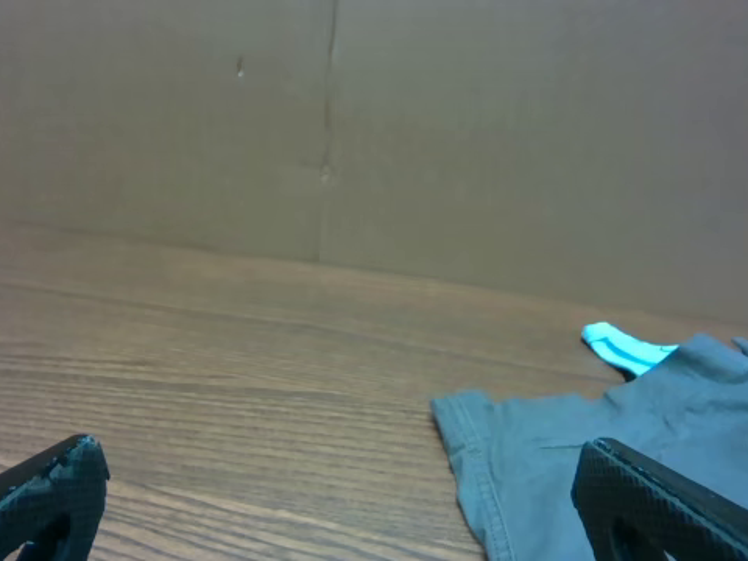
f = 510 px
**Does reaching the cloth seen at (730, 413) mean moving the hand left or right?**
right

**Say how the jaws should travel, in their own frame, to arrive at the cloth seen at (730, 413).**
right: 28.4 cm, down: 17.1 cm and forward: 22.3 cm

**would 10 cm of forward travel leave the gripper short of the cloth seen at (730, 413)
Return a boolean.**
true

